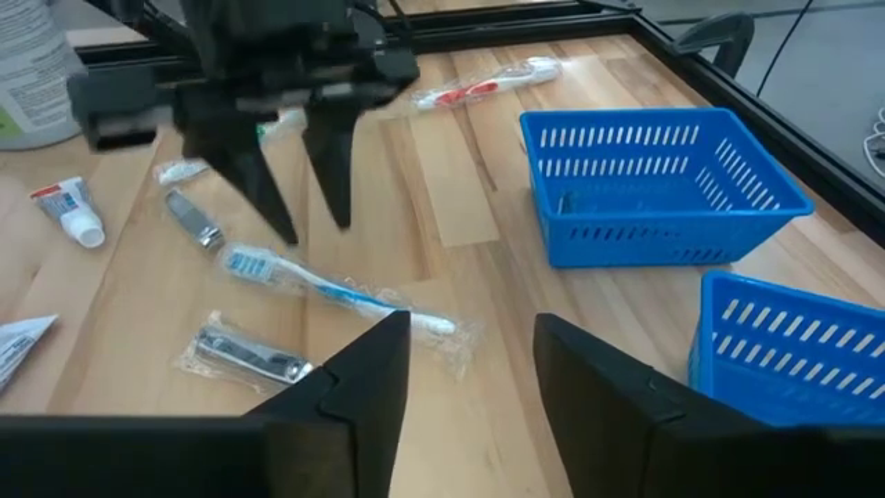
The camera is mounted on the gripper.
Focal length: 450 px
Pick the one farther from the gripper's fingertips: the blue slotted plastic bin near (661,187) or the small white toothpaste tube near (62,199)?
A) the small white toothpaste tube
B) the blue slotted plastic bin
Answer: A
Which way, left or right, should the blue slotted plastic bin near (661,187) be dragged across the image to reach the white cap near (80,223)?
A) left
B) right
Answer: A
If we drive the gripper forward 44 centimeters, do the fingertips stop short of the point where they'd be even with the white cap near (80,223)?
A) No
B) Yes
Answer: A
